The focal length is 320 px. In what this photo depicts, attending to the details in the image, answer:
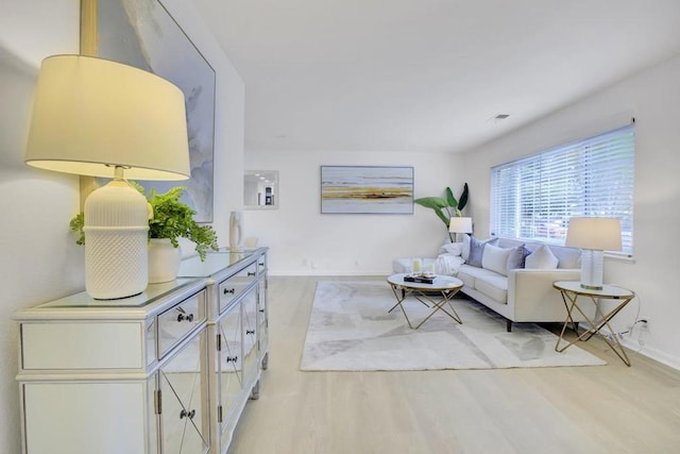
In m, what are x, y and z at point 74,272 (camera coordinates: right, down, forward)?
(-0.87, 0.15, 1.05)

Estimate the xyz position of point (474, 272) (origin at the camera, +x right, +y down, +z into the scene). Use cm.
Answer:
(169, 58, 404)

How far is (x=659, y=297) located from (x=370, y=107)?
124 inches

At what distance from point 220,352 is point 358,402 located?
102cm

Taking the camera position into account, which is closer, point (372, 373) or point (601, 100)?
point (372, 373)

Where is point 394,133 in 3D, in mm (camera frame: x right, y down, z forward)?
(826, -1411, 4832)

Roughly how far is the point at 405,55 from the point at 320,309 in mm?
2788

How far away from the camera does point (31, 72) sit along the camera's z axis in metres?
0.90

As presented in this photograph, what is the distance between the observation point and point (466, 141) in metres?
5.36

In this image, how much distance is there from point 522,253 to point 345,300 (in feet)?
7.27

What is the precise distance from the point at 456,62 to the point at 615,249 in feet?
6.27

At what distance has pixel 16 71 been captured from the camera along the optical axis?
2.81ft

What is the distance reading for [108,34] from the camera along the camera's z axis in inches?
45.4

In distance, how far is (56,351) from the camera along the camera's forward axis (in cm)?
82

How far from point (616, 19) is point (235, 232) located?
276cm

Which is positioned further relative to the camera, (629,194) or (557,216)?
(557,216)

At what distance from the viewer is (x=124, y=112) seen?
0.80 metres

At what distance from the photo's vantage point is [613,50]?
2385 millimetres

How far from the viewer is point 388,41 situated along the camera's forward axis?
2.32 m

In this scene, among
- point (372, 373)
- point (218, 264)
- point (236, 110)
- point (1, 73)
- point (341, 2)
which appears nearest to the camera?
point (1, 73)

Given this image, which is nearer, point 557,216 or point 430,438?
point 430,438

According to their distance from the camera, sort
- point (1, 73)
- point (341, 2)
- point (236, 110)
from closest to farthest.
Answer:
point (1, 73) → point (341, 2) → point (236, 110)

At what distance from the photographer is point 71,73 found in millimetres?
763
